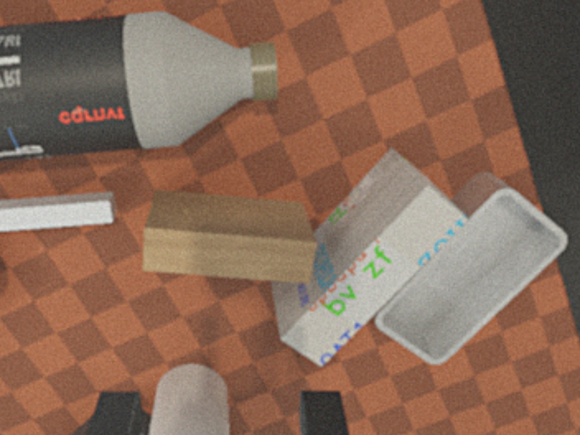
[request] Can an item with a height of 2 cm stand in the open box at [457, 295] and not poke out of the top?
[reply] yep
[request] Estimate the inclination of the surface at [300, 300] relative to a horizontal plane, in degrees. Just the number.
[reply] 90
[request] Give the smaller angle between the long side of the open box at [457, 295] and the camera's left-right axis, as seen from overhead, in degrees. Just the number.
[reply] 51
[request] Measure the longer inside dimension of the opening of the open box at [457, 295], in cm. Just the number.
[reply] 11
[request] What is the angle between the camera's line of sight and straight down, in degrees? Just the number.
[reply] 23
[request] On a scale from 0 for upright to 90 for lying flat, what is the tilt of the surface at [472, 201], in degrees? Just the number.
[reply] 1
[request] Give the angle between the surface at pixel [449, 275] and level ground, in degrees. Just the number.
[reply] 0
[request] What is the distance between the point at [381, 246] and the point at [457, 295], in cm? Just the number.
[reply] 13
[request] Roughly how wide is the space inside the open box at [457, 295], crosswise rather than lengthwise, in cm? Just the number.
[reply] 5
